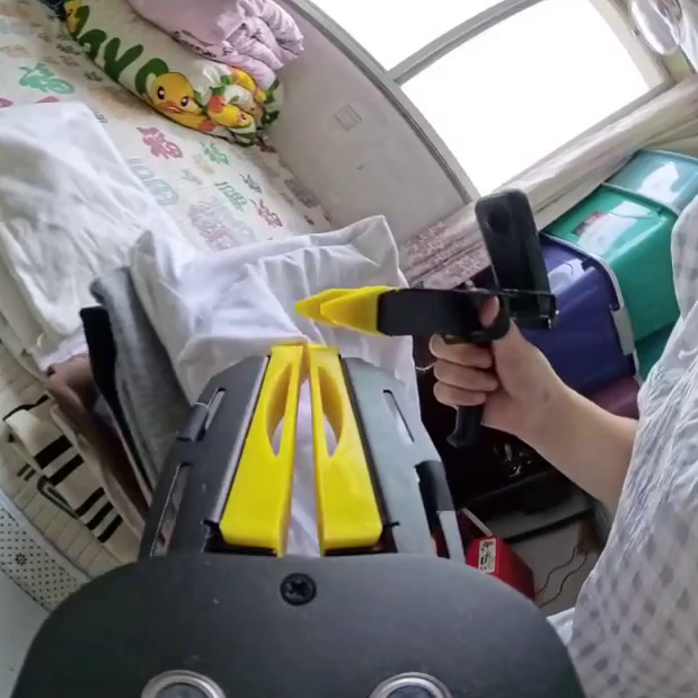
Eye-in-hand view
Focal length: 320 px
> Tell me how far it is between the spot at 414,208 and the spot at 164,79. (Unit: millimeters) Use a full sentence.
The actual distance between the spot at 414,208 and the spot at 164,79 is close to 871 millimeters.
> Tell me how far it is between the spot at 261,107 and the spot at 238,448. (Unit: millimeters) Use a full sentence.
The actual distance between the spot at 261,107 and the spot at 238,448 is close to 1108 millimeters.
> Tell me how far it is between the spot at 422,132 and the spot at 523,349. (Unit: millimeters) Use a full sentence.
The actual distance between the spot at 422,132 and the spot at 523,349 is close to 1073 millimeters.
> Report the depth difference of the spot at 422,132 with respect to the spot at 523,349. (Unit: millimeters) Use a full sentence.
Along the optical axis, the spot at 422,132 is offset behind the spot at 523,349 by 753 millimeters.
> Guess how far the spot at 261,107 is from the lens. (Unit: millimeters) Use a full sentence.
The camera is separated from the spot at 261,107 by 809 millimeters.
